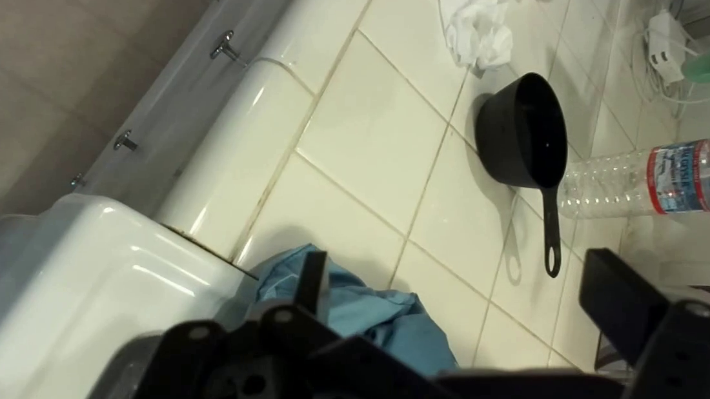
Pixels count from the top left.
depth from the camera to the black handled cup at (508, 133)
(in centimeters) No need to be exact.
roughly 39 cm
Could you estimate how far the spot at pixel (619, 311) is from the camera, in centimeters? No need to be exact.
roughly 13 cm
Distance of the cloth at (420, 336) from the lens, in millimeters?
roughly 269 mm
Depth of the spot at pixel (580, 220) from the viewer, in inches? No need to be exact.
roughly 21 in
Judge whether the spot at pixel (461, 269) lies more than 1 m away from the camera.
no
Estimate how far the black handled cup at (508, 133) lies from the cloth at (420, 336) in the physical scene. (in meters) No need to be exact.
roughly 0.20 m
